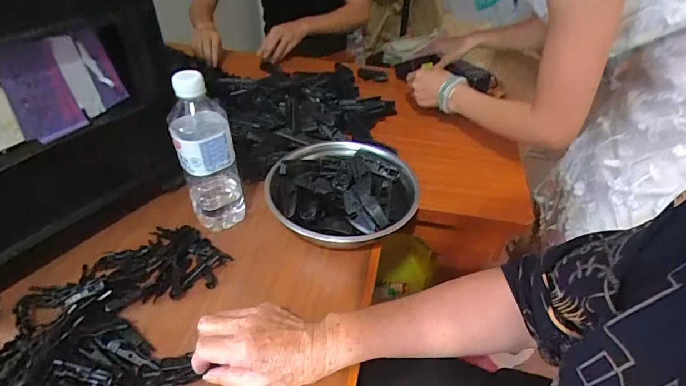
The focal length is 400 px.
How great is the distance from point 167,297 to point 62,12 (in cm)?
31.1

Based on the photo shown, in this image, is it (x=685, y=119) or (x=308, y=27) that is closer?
(x=685, y=119)

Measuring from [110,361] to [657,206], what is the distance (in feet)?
2.450

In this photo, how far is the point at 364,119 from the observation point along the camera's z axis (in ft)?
2.517

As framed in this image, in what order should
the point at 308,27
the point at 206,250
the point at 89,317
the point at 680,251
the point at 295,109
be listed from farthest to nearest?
1. the point at 308,27
2. the point at 295,109
3. the point at 206,250
4. the point at 89,317
5. the point at 680,251

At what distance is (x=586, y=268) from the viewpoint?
313mm

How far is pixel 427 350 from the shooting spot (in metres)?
0.387

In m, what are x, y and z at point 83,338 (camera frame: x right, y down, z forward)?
(-0.260, 0.145, 0.400)

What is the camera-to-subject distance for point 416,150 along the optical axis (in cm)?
73.1

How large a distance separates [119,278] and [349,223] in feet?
0.923

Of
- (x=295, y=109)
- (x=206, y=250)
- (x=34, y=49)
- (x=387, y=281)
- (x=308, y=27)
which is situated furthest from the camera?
(x=308, y=27)

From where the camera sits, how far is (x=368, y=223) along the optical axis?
1.655 ft

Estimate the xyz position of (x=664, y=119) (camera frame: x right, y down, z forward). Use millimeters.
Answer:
(472, -108, 589)

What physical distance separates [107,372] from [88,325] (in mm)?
66

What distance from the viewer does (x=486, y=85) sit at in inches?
35.08

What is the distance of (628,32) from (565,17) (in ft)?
0.374

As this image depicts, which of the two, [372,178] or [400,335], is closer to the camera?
[400,335]

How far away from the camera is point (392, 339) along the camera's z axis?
0.379 metres

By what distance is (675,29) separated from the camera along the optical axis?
19.35 inches

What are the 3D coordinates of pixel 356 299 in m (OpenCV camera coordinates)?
(0.017, 0.136, 0.510)

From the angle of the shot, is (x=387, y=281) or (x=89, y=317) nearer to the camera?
(x=89, y=317)

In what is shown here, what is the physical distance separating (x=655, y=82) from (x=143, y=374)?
76.2 cm

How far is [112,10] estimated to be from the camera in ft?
1.330
